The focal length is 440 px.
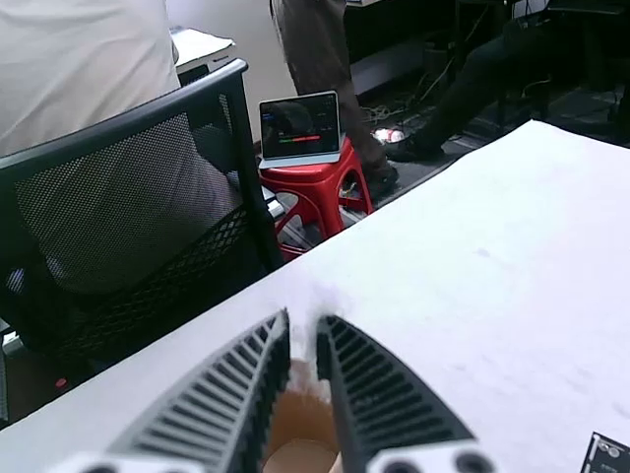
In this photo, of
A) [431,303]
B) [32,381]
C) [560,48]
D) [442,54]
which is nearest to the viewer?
[431,303]

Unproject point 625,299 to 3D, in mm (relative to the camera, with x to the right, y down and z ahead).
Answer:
(296, 59, 424)

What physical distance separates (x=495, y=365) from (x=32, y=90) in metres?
0.608

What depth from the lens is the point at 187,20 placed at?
191.2cm

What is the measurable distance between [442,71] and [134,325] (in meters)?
2.301

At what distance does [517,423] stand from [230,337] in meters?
0.297

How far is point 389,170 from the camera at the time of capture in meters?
1.953

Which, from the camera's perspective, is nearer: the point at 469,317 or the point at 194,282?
the point at 469,317

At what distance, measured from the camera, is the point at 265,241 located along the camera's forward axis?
0.843 metres

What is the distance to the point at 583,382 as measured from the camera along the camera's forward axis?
1.223 ft

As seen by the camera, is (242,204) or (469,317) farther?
(242,204)

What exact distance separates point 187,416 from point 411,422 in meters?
0.045

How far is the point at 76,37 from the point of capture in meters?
0.563

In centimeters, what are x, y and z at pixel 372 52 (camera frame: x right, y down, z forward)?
(32.0, -101.6, 246.0)

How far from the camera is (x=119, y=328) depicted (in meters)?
0.741

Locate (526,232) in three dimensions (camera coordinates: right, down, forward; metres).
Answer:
(0.248, -0.006, 0.524)

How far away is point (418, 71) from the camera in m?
2.732

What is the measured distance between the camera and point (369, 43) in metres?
2.422

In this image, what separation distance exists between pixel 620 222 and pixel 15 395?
4.465 feet

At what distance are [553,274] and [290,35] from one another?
1370mm

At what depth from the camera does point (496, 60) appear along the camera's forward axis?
170.6cm

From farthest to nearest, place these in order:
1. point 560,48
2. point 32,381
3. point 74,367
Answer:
point 560,48 > point 32,381 > point 74,367
